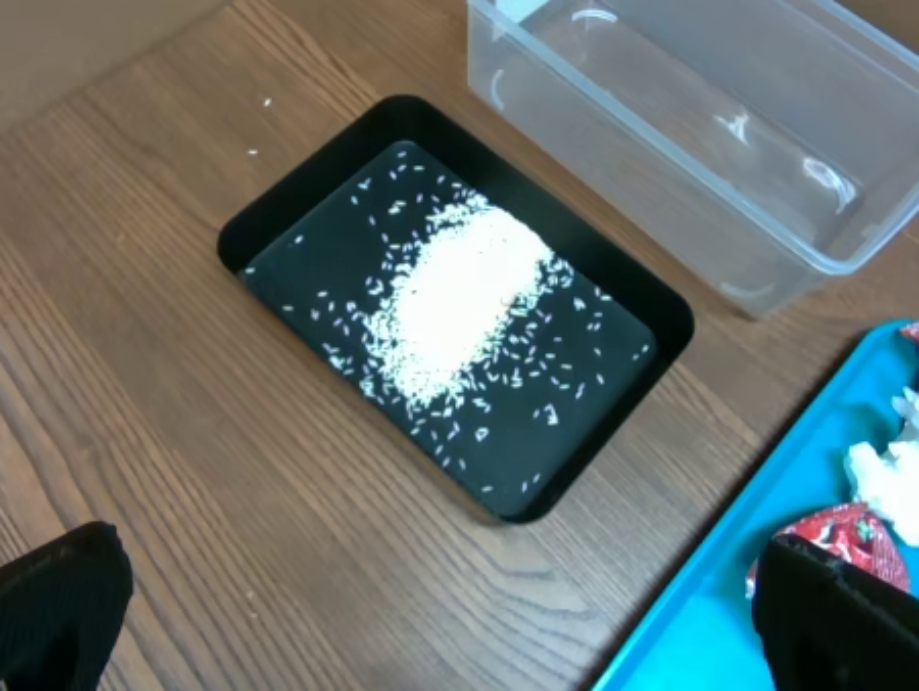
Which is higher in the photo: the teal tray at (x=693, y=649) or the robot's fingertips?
the robot's fingertips
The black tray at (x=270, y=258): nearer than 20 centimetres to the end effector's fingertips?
no
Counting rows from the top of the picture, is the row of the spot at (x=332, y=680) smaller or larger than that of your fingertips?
larger
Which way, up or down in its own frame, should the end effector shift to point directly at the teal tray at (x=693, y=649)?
down
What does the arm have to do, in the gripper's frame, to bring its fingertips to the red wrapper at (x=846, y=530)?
right 23.6 centimetres, down 20.6 centimetres and forward 22.3 centimetres
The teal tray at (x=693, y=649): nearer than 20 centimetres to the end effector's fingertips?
no
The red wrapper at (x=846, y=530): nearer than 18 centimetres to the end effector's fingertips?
no
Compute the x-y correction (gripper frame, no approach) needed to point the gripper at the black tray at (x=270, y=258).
left 12.0 centimetres and down 9.0 centimetres
